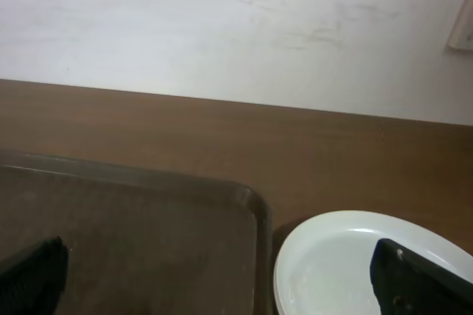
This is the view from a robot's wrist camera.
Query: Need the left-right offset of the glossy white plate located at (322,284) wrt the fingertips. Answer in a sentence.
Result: Measured sideways from the fingers, the position of the glossy white plate is 8.9 centimeters to the right.
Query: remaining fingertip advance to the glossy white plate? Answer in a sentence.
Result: Along the tool axis, the glossy white plate sits beyond the tool tip by 12.3 centimeters.
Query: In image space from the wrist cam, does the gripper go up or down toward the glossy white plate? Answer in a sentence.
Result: For pointing at the glossy white plate, the required shift in the wrist image is down.
